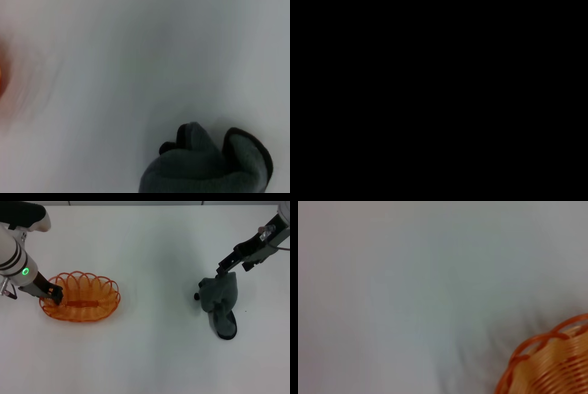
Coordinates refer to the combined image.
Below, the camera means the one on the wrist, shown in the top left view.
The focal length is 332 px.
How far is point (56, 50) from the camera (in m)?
0.328
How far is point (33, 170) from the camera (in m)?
0.327
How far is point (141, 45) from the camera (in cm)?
31.8
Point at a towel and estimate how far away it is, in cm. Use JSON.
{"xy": [210, 170], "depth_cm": 25.4}
